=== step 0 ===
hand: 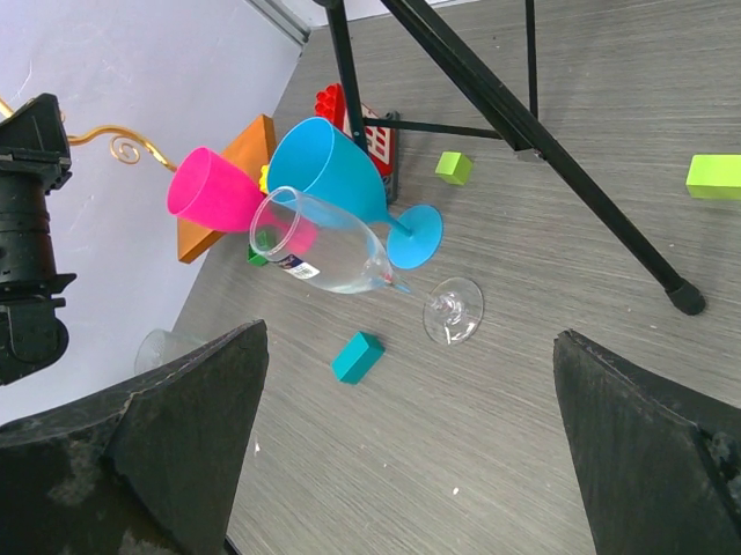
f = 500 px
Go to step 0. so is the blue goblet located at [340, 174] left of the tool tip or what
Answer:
Yep
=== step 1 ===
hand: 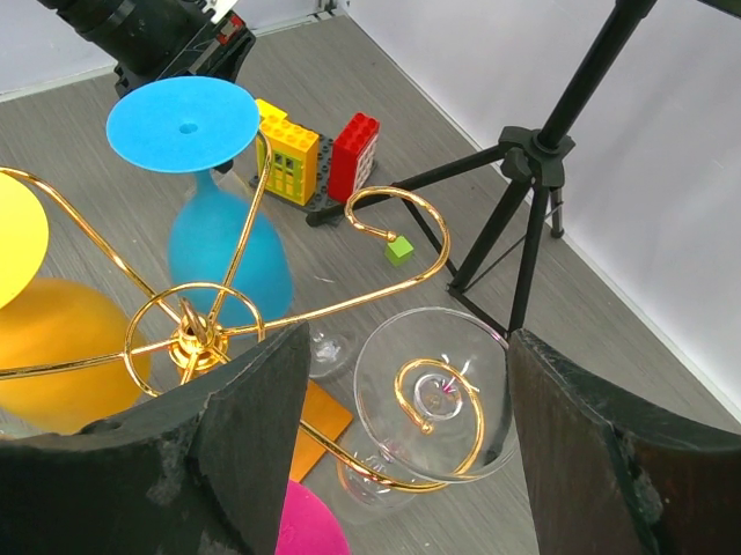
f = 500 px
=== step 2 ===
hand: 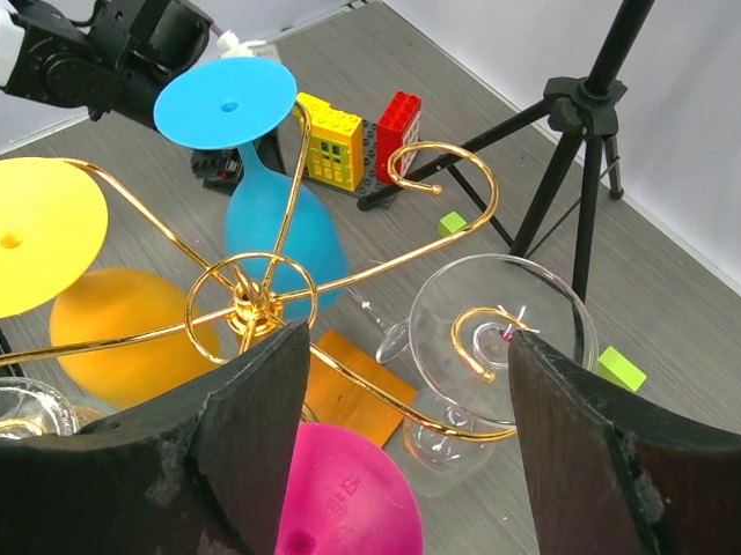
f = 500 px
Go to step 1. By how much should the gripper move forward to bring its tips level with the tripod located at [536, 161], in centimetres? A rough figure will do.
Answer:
Close to 25 cm.
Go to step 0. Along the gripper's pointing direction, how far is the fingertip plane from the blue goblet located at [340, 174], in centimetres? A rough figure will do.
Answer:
Around 24 cm to go.
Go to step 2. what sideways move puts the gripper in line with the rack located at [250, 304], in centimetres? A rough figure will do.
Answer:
Roughly 7 cm to the left.
